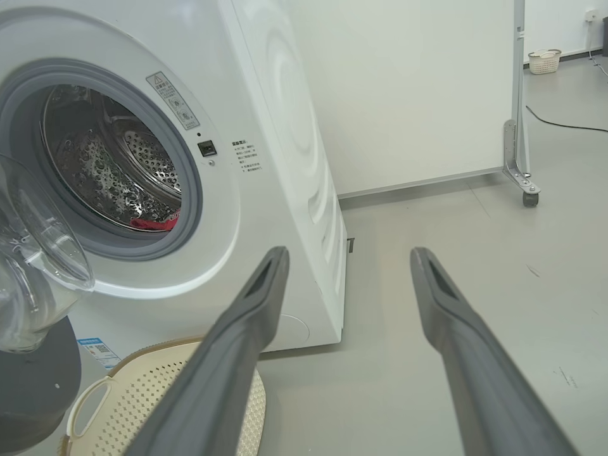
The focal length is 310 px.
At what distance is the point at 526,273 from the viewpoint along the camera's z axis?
2.215 ft

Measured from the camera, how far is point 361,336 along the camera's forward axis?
66.7 cm

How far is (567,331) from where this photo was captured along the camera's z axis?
52.1 centimetres

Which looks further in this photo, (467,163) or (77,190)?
(467,163)

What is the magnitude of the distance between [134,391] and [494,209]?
3.419 ft

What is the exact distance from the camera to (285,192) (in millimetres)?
475

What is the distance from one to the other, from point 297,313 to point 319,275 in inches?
3.68

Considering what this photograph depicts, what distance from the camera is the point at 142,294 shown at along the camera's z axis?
24.28 inches

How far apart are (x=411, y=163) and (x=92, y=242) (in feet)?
2.89

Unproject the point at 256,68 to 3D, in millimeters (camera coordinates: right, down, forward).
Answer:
(-61, -210, 436)

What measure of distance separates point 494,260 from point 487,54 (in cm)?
56.9

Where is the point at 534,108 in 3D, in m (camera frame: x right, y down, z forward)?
(1.225, -0.641, 1.580)

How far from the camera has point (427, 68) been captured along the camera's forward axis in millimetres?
878

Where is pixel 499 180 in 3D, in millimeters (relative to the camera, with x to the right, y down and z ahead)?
(702, -173, 1074)

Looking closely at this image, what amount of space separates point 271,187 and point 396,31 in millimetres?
662

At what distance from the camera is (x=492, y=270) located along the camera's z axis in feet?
2.35

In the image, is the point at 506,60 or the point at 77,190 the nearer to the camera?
the point at 77,190

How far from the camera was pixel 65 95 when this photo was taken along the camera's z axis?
2.040ft

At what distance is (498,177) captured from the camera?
1101 mm

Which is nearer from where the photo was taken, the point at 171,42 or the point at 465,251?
the point at 171,42

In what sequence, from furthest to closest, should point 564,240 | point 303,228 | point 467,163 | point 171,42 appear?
point 467,163, point 564,240, point 303,228, point 171,42

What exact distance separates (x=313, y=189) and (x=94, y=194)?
1.435 ft

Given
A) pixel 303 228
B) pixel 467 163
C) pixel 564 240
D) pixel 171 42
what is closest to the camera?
pixel 171 42
